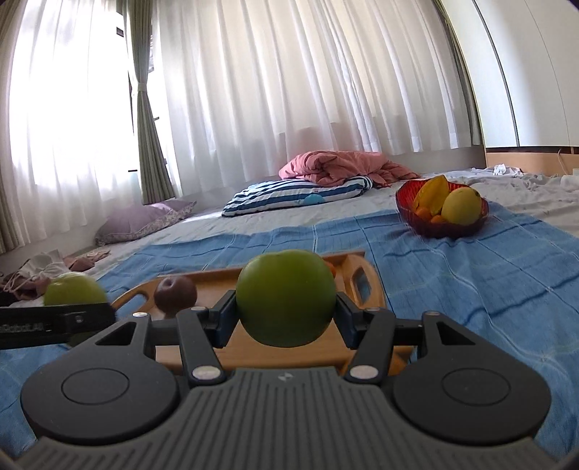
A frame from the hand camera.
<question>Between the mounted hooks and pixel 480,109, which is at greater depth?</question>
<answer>Not found</answer>
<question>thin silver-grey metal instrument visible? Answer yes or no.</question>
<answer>No</answer>
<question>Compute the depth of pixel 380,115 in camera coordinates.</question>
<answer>1.579 m</answer>
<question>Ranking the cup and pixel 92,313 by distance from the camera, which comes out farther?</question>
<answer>Cup not visible</answer>
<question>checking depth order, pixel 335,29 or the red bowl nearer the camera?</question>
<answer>The red bowl</answer>
